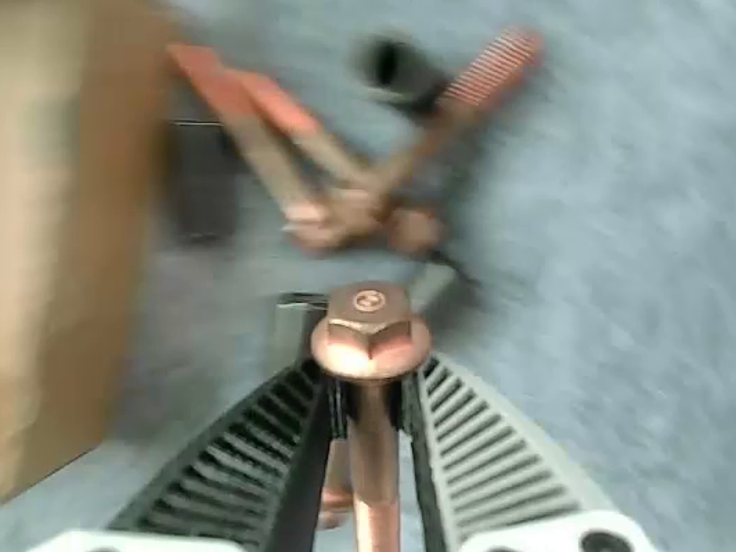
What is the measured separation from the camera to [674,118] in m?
0.163

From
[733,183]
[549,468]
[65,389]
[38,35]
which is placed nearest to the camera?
[549,468]

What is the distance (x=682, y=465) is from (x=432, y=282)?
3.46 inches

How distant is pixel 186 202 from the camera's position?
7.42 inches

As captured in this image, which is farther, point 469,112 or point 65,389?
point 65,389

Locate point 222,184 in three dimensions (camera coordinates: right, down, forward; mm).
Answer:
(-46, -29, 200)

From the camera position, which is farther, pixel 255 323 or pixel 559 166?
pixel 255 323

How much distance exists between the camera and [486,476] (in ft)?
0.294

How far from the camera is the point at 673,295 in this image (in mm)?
171

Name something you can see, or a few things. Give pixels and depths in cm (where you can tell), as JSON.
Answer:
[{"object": "box", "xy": [32, 209]}, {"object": "dark loose sleeve", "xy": [392, 62], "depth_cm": 15.2}, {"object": "grey bench", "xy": [667, 209], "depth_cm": 16.8}, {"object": "loose bolts", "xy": [343, 197], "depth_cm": 18.0}, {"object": "copper bolt", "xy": [371, 335], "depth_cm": 11.4}]

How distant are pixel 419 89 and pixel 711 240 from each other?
90 millimetres

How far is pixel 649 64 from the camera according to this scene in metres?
0.162

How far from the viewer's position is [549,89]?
170 mm

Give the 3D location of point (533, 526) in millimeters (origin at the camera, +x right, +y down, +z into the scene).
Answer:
(20, 31, 77)

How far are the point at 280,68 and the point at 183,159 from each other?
0.040 m

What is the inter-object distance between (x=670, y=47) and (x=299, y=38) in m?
0.103

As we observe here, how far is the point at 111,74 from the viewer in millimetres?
164

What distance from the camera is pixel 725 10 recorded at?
0.155 metres
